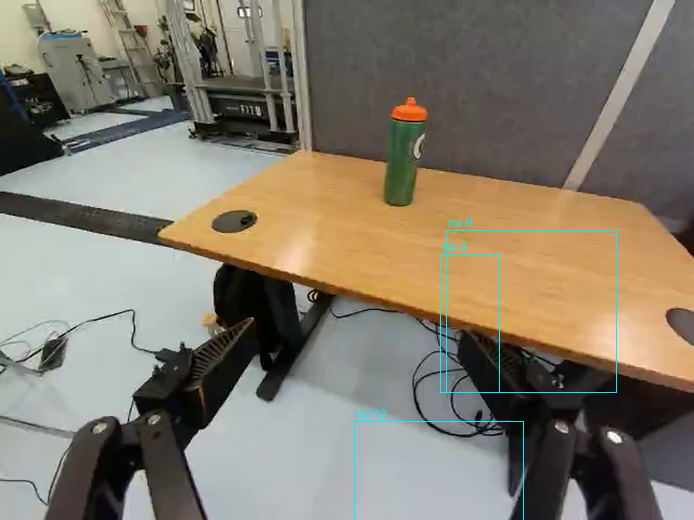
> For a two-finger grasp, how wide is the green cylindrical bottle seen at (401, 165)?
69 millimeters
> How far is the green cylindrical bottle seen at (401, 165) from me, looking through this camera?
565 millimeters
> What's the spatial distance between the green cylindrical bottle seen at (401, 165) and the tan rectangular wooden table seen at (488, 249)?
255 millimeters
